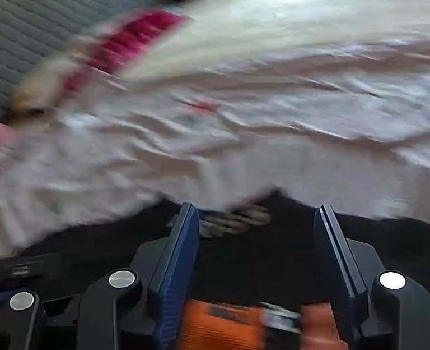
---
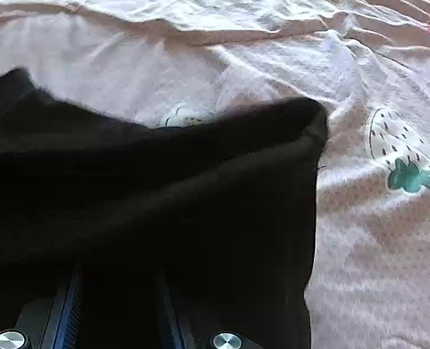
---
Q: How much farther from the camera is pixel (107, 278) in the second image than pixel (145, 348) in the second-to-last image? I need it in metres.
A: 0.044 meters
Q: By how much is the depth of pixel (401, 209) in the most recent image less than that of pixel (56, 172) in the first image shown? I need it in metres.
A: 0.394 meters
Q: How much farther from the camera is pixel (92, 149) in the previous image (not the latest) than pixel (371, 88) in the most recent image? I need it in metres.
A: 0.342 meters
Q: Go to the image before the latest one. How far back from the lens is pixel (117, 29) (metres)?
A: Approx. 1.064 meters
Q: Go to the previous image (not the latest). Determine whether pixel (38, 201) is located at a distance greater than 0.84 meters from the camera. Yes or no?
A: No
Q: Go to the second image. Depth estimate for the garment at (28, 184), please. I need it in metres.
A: Approx. 0.131 meters
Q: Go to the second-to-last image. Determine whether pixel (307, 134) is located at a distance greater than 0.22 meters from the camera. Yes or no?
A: Yes
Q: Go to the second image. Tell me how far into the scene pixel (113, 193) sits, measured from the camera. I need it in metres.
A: Approx. 0.132 meters
